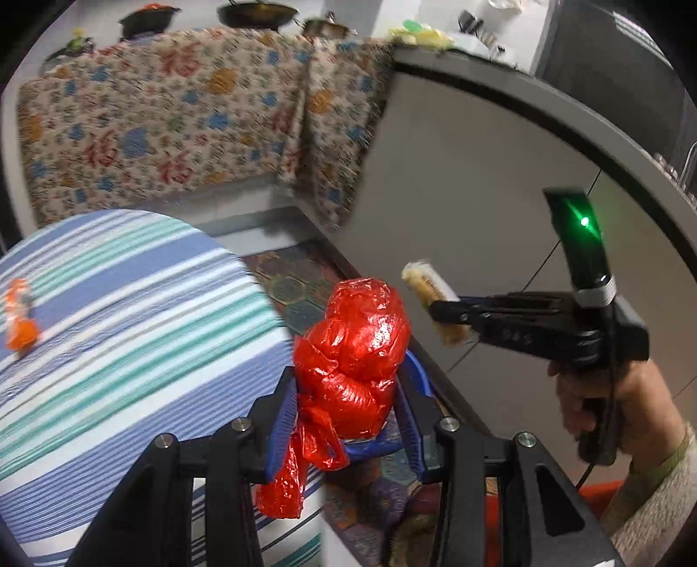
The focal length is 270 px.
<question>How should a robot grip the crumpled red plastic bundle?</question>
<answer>Hold it gently but firmly around its middle so the thin plastic doesn't tear or slip.</answer>
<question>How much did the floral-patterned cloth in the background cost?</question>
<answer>I can't tell its price from the photo.</answer>
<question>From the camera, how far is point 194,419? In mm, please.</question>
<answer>170mm</answer>
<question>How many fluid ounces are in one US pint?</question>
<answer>16 US fluid ounces</answer>
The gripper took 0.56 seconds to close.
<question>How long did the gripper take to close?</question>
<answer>0.56 seconds</answer>
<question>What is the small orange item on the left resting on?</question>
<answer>A striped cloth</answer>
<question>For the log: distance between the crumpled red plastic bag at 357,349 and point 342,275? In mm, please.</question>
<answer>952mm</answer>
